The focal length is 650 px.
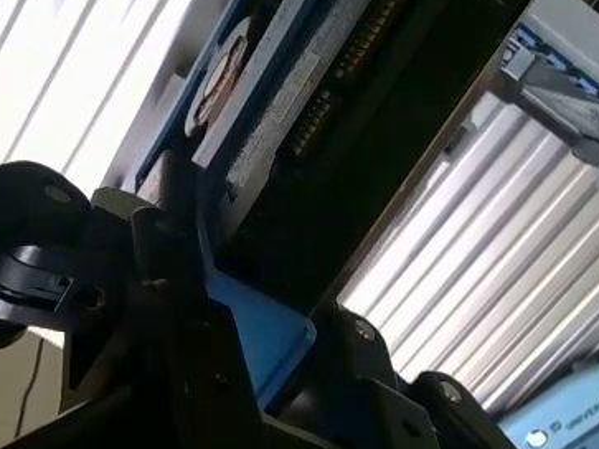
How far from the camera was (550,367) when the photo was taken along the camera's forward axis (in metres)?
0.568

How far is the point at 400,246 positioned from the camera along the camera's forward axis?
51.3 cm

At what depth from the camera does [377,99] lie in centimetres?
12.1

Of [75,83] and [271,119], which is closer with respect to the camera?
[271,119]

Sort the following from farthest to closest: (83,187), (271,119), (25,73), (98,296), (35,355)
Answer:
1. (35,355)
2. (83,187)
3. (25,73)
4. (271,119)
5. (98,296)

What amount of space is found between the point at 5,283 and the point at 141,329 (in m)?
0.024

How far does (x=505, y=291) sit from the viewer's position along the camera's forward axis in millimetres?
538

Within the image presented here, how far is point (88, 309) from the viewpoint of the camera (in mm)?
105

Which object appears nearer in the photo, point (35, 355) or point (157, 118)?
point (157, 118)

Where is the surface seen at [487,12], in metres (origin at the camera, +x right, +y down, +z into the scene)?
(0.032, -0.036, 0.119)

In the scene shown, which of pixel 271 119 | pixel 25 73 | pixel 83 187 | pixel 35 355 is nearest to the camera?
pixel 271 119

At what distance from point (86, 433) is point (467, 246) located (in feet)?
1.548

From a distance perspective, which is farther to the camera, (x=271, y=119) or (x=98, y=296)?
(x=271, y=119)

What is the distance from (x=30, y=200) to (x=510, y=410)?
55.2cm

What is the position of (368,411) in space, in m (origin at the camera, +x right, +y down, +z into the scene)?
(0.010, 0.027, 0.096)

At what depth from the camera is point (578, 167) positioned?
1.669 ft

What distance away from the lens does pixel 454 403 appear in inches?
4.60

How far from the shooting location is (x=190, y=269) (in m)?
0.105

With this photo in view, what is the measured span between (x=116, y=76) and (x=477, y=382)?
380 millimetres

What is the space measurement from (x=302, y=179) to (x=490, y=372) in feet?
1.591

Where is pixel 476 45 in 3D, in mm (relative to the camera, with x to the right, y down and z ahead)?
(30, -31, 120)

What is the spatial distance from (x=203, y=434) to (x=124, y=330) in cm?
3.0

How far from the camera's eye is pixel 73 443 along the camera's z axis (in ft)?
0.236
